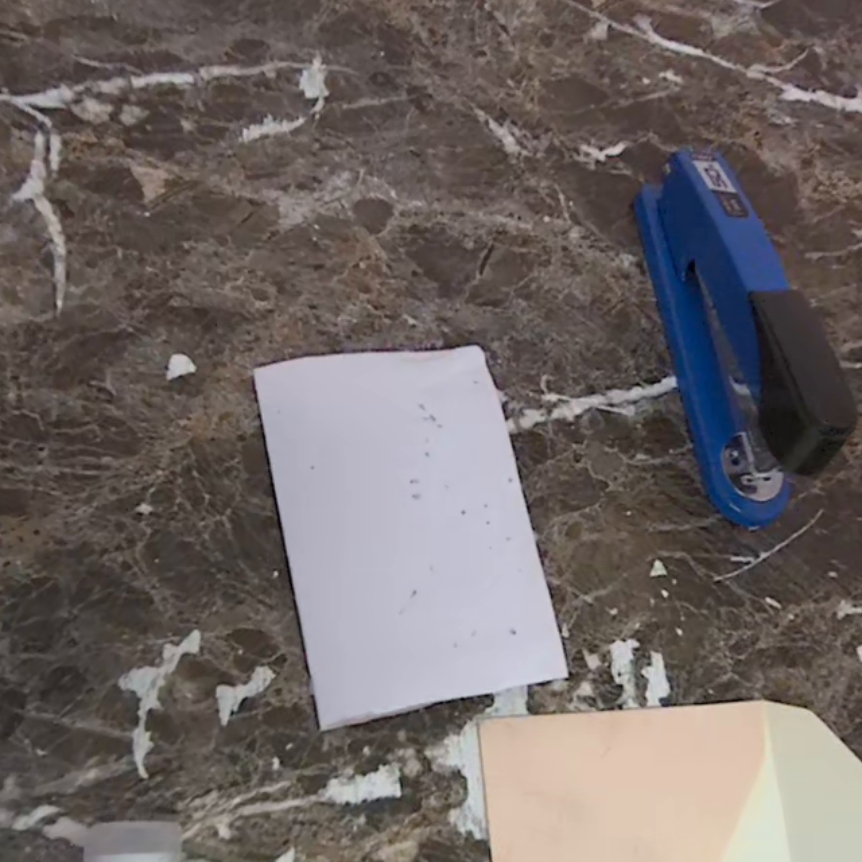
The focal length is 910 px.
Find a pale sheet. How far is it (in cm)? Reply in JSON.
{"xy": [406, 532], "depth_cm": 31.3}
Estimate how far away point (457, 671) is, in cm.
30.1
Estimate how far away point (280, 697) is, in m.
0.291
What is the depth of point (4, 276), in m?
0.310
